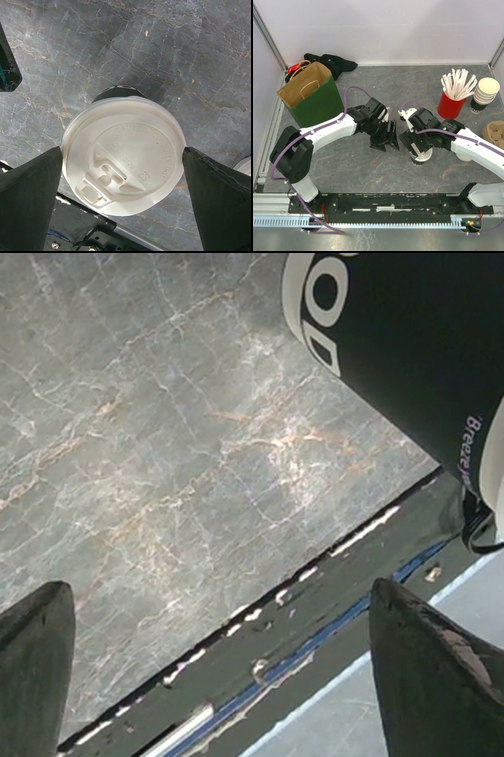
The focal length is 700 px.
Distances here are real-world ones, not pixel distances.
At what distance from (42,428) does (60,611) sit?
3.26 inches

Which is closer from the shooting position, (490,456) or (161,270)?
(490,456)

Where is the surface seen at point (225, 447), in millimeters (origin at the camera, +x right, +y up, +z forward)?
(-10, 21, 255)

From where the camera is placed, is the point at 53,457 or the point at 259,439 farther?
the point at 259,439

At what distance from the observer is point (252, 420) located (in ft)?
0.836

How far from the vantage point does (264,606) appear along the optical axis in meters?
0.334

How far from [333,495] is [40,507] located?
14.5 cm

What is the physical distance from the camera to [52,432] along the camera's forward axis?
0.203 metres

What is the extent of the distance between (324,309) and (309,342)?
0.020 metres

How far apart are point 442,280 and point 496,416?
39mm

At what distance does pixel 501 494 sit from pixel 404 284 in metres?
0.061

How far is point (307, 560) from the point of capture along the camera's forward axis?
335 mm

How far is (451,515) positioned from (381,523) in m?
0.068

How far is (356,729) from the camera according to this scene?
505 mm

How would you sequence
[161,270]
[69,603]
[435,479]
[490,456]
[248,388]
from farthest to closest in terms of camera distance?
[435,479]
[248,388]
[161,270]
[490,456]
[69,603]

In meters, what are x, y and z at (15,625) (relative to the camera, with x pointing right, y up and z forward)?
(-0.039, -0.020, 0.113)

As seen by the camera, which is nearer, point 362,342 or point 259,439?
point 362,342

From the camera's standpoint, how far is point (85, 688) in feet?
0.926

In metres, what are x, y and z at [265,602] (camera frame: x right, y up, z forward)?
(0.006, -0.047, 0.334)

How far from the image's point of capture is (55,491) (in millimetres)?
216

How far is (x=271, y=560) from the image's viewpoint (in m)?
0.316

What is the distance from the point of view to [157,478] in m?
0.242

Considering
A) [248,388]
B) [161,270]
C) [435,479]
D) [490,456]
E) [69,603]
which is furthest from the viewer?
[435,479]
